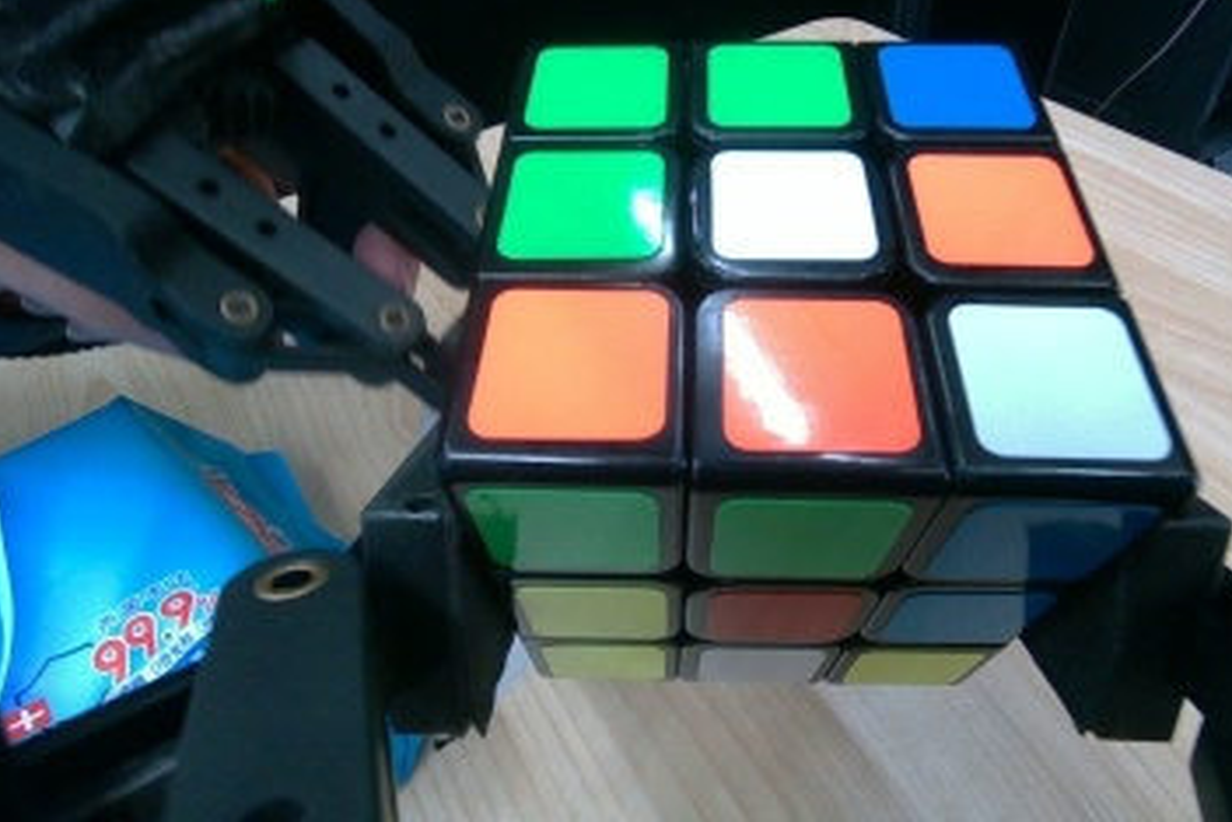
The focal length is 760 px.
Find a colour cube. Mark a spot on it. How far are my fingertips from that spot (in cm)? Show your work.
Where the fingertips would meet: at (738, 446), depth ~ 11.2 cm
Colour cube: at (817, 442), depth ~ 5.0 cm
Forward = object depth - fingertip depth = 5.0 - 11.2 = -6.2 cm
Right of the fingertips ~ 0.0 cm
Down from the fingertips ~ -0.4 cm
Distance = sqrt(forward**2 + right**2 + down**2) = sqrt((-6.2)**2 + 0.0**2 + (-0.4)**2) = 6.2 cm
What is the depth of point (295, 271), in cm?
11.8
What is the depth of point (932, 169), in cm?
6.4
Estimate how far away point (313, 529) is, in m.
0.221
